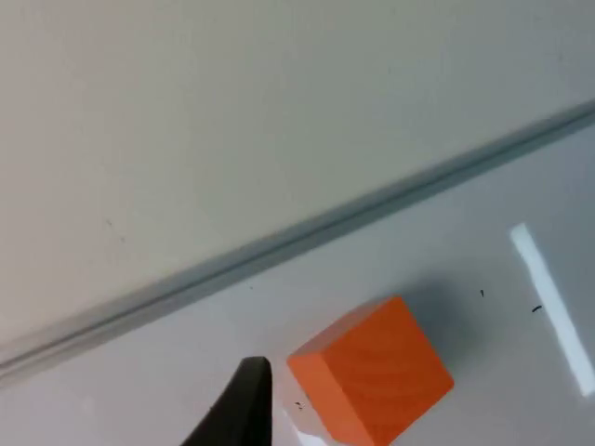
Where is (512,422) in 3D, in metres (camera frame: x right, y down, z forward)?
(0.121, 0.108, 0.327)

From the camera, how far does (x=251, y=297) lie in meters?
0.30

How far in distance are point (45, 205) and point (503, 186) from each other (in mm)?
273

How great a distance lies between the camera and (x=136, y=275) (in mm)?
283

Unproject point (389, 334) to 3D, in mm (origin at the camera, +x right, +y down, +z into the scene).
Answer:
(40, 46, 255)

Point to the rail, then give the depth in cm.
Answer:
(280,245), 31.1 cm

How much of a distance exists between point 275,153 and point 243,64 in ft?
0.19

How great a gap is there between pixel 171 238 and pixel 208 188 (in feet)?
0.12

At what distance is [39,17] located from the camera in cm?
30.9

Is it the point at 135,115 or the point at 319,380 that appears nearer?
the point at 319,380

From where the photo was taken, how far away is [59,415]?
25.5cm

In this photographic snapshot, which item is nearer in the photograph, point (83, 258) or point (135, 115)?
point (83, 258)

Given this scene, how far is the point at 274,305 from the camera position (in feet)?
0.99

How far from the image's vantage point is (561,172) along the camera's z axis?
39.2cm

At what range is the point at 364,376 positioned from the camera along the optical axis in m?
0.25

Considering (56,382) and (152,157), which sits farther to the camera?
(152,157)

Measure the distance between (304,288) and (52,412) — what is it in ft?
0.44

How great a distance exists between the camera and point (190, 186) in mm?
307

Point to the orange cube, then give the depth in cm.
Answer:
[372, 373], 24.7 cm
